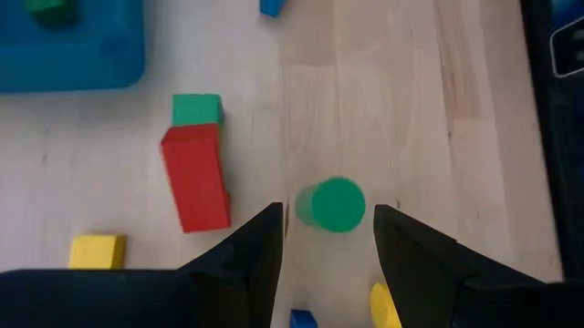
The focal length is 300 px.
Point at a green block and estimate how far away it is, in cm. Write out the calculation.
Pixel: (197, 109)
Edge pixels: (172, 109), (221, 109)
Span in the image = 221 − 172 = 49 px
Physical span ≈ 3.0 cm
Distance = focal length × physical span / span in the image = 300 × 3.0 / 49 = 18.4 cm
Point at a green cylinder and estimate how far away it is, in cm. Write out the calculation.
Pixel: (329, 200)
Edge pixels: (330, 178), (330, 230)
Span in the image = 230 − 178 = 52 px
Physical span ≈ 2.8 cm
Distance = focal length × physical span / span in the image = 300 × 2.8 / 52 = 16.2 cm
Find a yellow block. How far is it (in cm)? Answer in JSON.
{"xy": [98, 250], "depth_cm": 18.0}
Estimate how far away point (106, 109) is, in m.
0.21
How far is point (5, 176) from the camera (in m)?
0.19
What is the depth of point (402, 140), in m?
0.24
